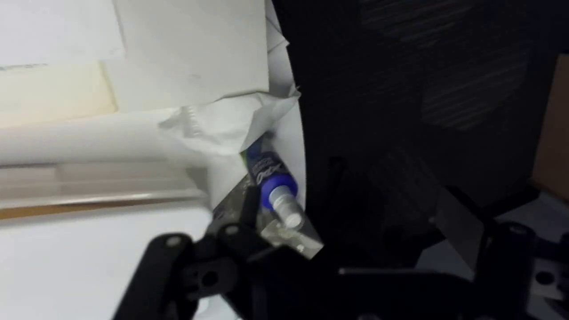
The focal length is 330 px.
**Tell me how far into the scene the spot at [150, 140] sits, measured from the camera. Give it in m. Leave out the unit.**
0.460

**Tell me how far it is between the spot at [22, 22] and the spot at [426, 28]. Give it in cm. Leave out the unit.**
144.2

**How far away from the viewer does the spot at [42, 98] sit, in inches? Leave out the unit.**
13.9

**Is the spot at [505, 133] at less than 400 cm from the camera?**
Yes.

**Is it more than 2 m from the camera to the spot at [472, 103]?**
No.

